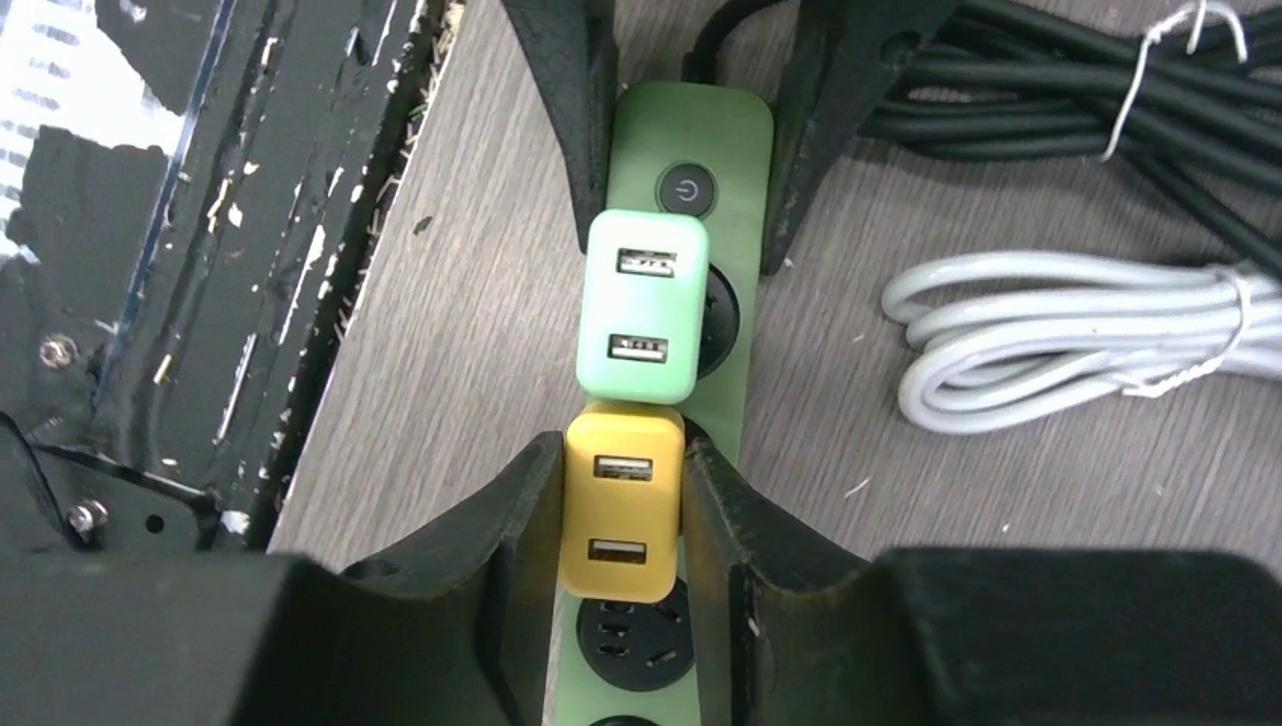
depth of the yellow USB plug @ <625, 437>
Tell me briefly. 13.6 cm from the camera.
the light-green USB plug @ <647, 245>, width
Tell me briefly. It measures about 2.5 cm.
The length of the light-green USB plug @ <647, 245> is what? Tell me briefly. I make the light-green USB plug @ <647, 245> about 3.9 cm.
